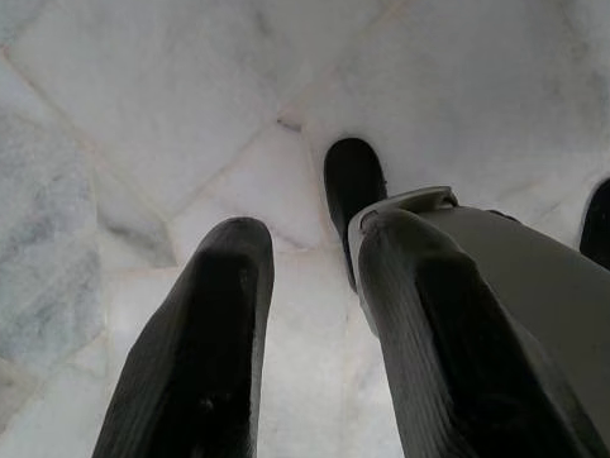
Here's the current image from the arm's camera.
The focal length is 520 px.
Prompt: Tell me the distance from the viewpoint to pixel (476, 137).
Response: approximately 62.0 cm

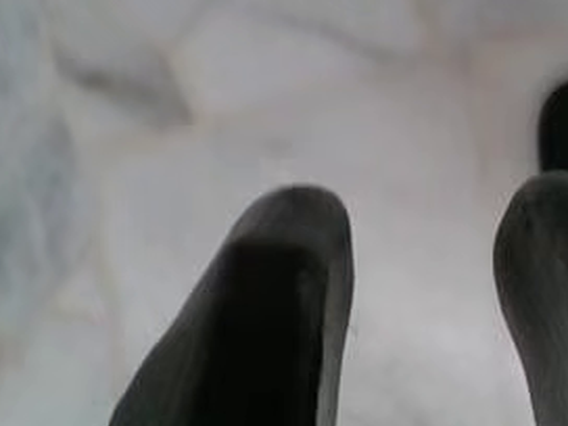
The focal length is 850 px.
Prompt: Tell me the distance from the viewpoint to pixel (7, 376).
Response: approximately 75.2 cm

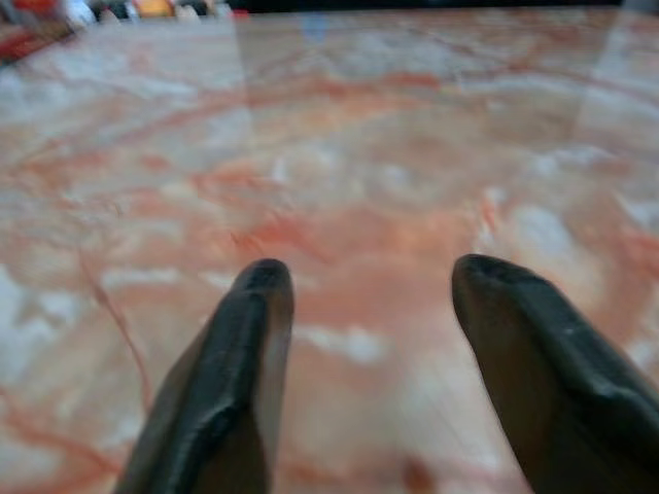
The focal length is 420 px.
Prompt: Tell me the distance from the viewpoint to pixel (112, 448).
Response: approximately 12.4 cm

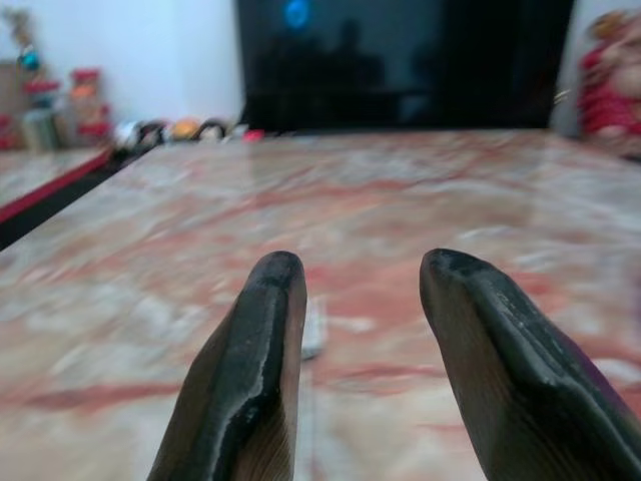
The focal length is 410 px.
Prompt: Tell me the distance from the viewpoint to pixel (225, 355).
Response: approximately 6.1 cm

